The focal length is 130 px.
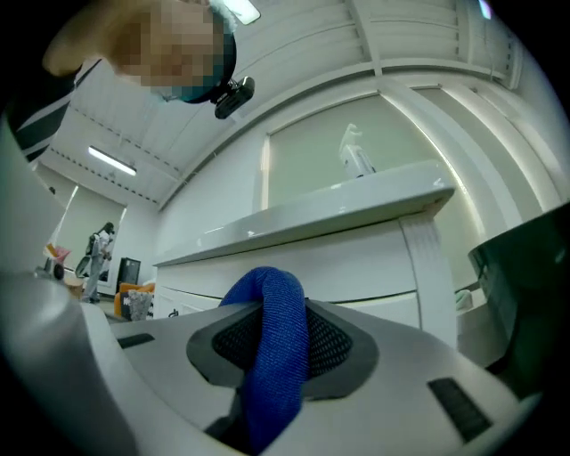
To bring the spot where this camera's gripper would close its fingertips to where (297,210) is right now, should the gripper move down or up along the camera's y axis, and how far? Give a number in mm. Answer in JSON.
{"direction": "up", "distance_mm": 86}

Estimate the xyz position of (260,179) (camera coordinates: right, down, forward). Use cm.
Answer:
(-23.5, -53.9, 125.8)

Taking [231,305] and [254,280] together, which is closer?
[231,305]

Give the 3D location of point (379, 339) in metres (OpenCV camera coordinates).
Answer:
(0.045, 0.050, 0.045)

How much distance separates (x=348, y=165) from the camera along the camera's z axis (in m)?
0.26

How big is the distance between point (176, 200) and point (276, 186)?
8.738 feet

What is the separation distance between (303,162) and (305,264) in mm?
1207

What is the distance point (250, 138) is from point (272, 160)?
63.3cm

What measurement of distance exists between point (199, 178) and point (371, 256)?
2.77m

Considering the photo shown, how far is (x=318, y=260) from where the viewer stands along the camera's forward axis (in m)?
0.19

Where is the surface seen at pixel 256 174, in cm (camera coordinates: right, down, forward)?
(-27.3, -57.9, 121.7)

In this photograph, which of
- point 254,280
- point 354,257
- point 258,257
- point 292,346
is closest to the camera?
point 292,346

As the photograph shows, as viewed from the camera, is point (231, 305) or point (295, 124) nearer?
point (231, 305)

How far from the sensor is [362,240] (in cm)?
16.7

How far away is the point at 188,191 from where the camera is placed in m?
2.18

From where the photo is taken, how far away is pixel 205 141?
6.196 ft

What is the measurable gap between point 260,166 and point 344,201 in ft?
4.50

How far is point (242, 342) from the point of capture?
6.8cm

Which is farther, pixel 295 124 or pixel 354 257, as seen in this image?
pixel 295 124

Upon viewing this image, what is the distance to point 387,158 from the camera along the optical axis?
2.550 ft

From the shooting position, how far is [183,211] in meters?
1.96

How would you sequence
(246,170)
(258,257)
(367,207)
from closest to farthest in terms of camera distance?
(367,207), (258,257), (246,170)

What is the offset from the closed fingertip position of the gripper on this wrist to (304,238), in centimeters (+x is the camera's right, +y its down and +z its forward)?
(3.7, -4.7, 9.7)

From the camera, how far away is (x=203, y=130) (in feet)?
5.57

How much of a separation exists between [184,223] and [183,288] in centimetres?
185.3

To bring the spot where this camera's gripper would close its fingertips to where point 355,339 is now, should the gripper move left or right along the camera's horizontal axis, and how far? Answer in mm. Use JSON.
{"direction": "right", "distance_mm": 41}

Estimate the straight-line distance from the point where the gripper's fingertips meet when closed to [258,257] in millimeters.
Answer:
143
